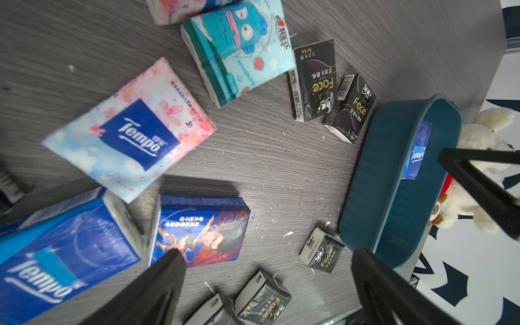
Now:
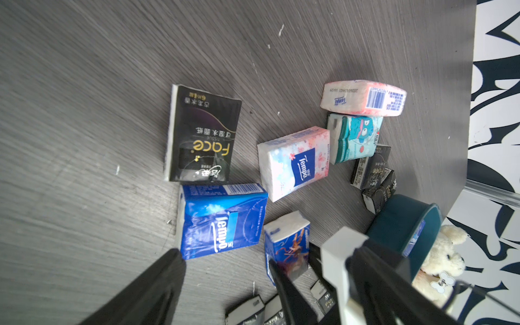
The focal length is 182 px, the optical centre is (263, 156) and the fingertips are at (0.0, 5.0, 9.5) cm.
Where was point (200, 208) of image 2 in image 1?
out of view
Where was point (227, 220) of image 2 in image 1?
[37, 263]
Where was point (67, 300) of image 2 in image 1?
out of view
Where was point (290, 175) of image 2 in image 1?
[120, 159]
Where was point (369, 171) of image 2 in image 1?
[308, 91]
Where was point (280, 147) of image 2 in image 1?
[65, 125]
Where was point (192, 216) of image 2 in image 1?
out of view
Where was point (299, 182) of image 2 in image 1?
[152, 160]
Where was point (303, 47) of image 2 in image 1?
out of view
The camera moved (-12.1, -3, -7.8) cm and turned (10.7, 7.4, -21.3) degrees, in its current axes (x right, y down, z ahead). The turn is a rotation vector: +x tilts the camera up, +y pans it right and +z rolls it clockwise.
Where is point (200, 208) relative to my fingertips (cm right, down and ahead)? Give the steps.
Same point in image 1: out of view, so can't triangulate
Depth by eye ≈ 13.9 cm
Right of the camera ≈ -4.8 cm
Down from the camera ≈ 3.7 cm
From the fingertips = (right, down, depth) - fingertips = (-4.8, 3.7, 13.9) - (0.0, 5.0, 9.5) = (-4.8, -1.3, 4.4) cm
If I closed now, would that point be between the fingertips? no
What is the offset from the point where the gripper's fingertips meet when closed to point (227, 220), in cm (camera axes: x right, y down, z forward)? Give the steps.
Same point in image 1: (37, 263)
Lens distortion: small
With the camera's turn undone = (37, 263) rotated by (-10.7, -7.4, 21.3) degrees = (-108, 213)
Shift in x = -108 - 227 = -335 px
Pixels from centre = -108 - 263 = -371 px
Depth = (focal length · move right - pixels from centre · move ahead) / shift = (182 · (-12.1) - (-371) · (-7.8)) / (-335) = (-2202.2 - 2893.8) / (-335) = -5096 / (-335) = 15.2 cm
Right of the camera ≈ -3.0 cm
Down from the camera ≈ 5.0 cm
From the fingertips = (right, down, depth) - fingertips = (-3.0, 5.0, 15.2) - (0.0, 5.0, 9.5) = (-3.0, 0.0, 5.7) cm
If I closed now, would that point be between the fingertips? no
